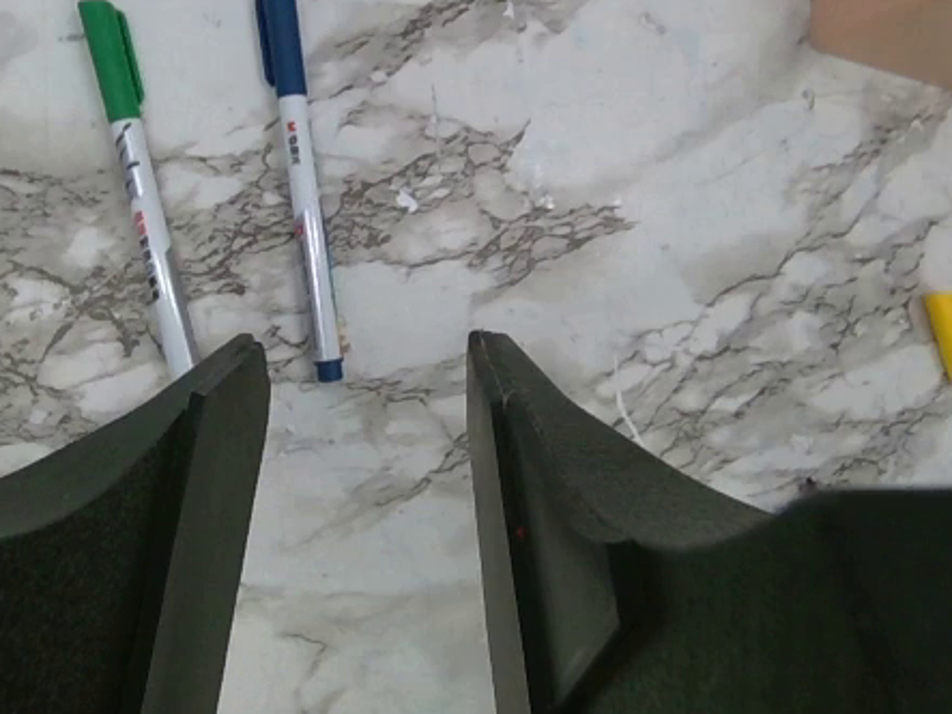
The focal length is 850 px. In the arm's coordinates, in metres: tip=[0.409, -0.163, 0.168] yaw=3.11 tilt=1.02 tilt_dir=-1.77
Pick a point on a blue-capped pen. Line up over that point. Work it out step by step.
Blue-capped pen: at (297, 170)
Where the gripper would land: (275, 350)
Gap right in the picture ≈ 0.006 m
Gap up in the picture ≈ 0.061 m
Picture right, in the arm's axes = (cos(yaw), sin(yaw)) = (cos(3.11), sin(3.11)) = (-1.000, 0.032)
Picture up, in the arm's axes = (-sin(yaw), cos(yaw)) = (-0.032, -1.000)
Move = gap right × picture right + gap up × picture up = 0.006 × (-1.000, 0.032) + 0.061 × (-0.032, -1.000) = (-0.008, -0.061) m
Goal = tip + move = (0.409, -0.163) + (-0.008, -0.061) = (0.401, -0.224) m
Length of the move = √((-0.008)² + (-0.061)²) = 0.062 m
Lined up already (within 0.02 m)? 0.062 ≥ 0.02, so no
